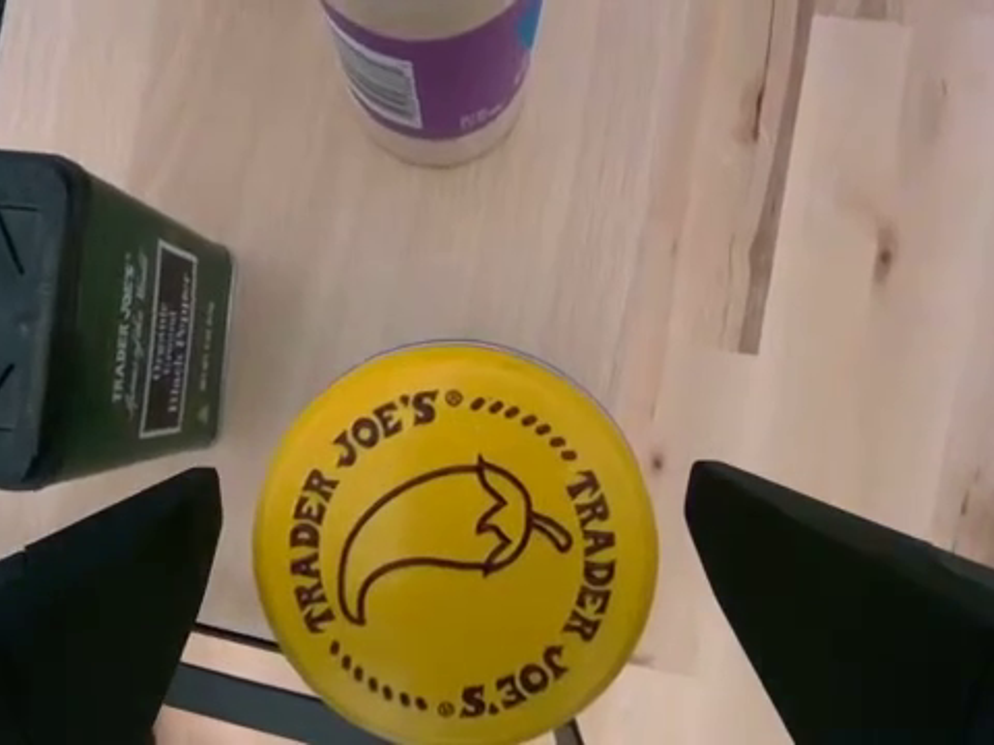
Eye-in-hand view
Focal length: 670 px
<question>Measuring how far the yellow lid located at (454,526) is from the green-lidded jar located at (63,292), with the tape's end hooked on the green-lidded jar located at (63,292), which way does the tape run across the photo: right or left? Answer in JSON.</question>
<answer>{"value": "right"}</answer>
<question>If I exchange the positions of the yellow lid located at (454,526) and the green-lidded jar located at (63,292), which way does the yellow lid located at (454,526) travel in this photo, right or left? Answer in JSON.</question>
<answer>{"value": "left"}</answer>
